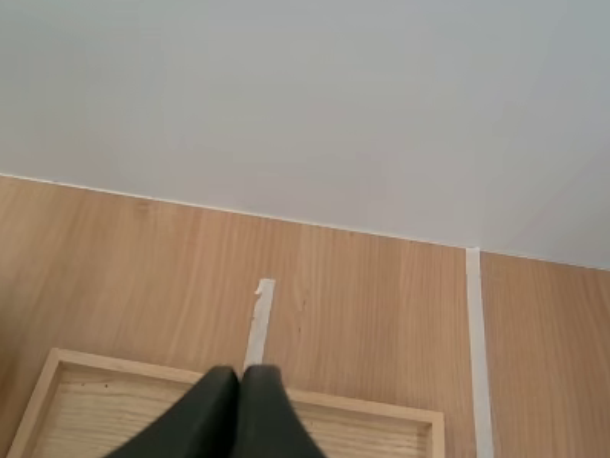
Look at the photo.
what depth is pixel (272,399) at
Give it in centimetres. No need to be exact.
10
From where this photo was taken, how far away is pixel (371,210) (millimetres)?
472
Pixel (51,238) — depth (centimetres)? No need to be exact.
46
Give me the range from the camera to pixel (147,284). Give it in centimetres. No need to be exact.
45
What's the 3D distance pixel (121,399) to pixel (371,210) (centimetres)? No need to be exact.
23
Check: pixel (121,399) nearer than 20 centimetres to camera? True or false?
False.
